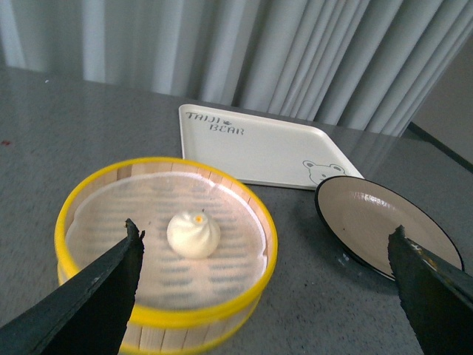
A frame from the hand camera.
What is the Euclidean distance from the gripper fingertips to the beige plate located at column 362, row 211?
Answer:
44.0 cm
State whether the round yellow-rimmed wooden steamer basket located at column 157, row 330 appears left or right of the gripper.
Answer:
left
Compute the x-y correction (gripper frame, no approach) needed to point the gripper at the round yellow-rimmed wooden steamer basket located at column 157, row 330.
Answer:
6.9 cm left and 13.9 cm down
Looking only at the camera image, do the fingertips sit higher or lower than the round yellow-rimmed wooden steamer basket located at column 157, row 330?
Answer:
higher
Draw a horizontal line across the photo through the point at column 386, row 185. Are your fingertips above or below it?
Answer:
below
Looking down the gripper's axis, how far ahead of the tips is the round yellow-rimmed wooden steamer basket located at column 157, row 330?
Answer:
5.8 cm
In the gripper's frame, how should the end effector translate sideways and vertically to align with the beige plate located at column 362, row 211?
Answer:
20.3 cm right and 21.8 cm down
